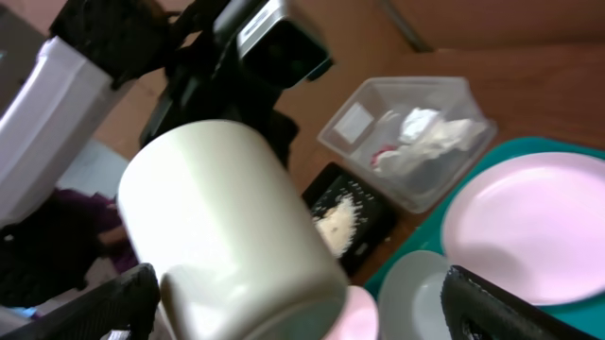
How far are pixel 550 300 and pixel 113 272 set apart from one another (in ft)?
1.47

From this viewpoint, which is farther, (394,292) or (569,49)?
(569,49)

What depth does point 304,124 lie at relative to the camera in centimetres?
92.2

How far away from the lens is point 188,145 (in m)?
0.12

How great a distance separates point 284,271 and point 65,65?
0.24 metres

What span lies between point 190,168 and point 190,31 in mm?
178

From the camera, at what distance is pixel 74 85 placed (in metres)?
0.23

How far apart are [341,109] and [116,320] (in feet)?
2.21

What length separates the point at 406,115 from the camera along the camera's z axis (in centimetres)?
66.8

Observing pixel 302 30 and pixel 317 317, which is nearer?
pixel 317 317

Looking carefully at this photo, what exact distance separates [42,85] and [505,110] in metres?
0.58

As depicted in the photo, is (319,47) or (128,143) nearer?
(319,47)

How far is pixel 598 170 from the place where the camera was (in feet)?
1.03

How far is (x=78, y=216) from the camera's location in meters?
0.34

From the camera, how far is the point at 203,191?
4.31 inches

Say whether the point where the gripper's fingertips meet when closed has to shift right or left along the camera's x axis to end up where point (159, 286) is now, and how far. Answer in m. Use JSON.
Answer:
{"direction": "left", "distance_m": 0.046}

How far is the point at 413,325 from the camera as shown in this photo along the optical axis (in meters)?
0.36

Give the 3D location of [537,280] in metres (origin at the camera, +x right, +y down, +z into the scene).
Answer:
(0.233, 0.110, 0.298)

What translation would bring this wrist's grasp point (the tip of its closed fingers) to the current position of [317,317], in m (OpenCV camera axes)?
(0.006, 0.015, 0.007)

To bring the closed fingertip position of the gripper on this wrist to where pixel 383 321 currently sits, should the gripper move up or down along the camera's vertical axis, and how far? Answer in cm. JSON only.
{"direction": "down", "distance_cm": 14.3}

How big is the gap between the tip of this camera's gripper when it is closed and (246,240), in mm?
21

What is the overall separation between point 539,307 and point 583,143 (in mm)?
206

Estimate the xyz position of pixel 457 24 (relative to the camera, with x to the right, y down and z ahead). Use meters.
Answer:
(0.332, -0.305, 0.642)

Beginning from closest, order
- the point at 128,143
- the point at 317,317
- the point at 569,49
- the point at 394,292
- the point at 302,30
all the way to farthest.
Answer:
the point at 317,317 < the point at 302,30 < the point at 394,292 < the point at 569,49 < the point at 128,143

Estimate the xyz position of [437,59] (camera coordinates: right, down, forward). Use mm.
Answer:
(335, -268, 745)

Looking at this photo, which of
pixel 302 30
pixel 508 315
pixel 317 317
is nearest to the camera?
pixel 508 315

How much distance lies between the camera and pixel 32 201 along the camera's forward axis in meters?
0.27
